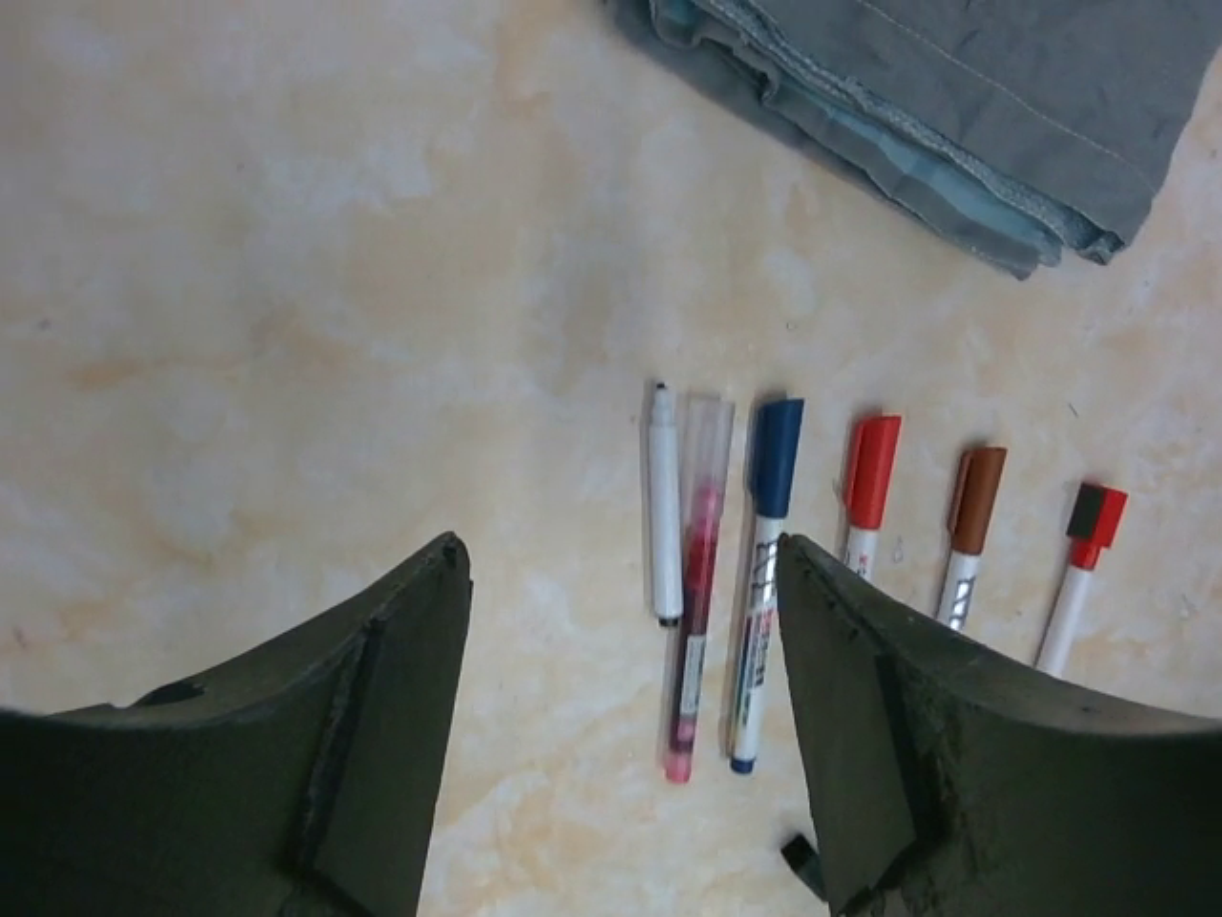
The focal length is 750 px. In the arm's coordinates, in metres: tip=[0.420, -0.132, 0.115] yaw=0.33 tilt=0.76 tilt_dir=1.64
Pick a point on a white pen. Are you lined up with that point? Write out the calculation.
White pen: pixel (663, 434)
Where the gripper would land if lowered vertically: (558, 475)
Offset right in the picture ≈ 0.036 m
Offset up in the picture ≈ 0.012 m
Picture right, in the arm's axes = (cos(yaw), sin(yaw)) = (cos(0.33), sin(0.33)) = (0.946, 0.324)
Picture up, in the arm's axes = (-sin(yaw), cos(yaw)) = (-0.324, 0.946)
Move = offset right × picture right + offset up × picture up = 0.036 × (0.946, 0.324) + 0.012 × (-0.324, 0.946) = (0.030, 0.023) m
Goal = tip + move = (0.420, -0.132) + (0.030, 0.023) = (0.450, -0.109) m
Distance to move = √(0.030² + 0.023²) = 0.038 m
Lined up (within 0.02 m)? 0.038 ≥ 0.02, so no
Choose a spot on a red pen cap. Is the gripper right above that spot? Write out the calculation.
Red pen cap: pixel (875, 434)
Where the gripper would land if lowered vertically: (558, 475)
Offset right in the picture ≈ 0.111 m
Offset up in the picture ≈ 0.010 m
Picture right, in the arm's axes = (cos(yaw), sin(yaw)) = (cos(0.33), sin(0.33)) = (0.946, 0.324)
Picture up, in the arm's axes = (-sin(yaw), cos(yaw)) = (-0.324, 0.946)
Move = offset right × picture right + offset up × picture up = 0.111 × (0.946, 0.324) + 0.010 × (-0.324, 0.946) = (0.102, 0.045) m
Goal = tip + move = (0.420, -0.132) + (0.102, 0.045) = (0.522, -0.087) m
Distance to move = √(0.102² + 0.045²) = 0.111 m
Lined up (within 0.02 m)? 0.111 ≥ 0.02, so no
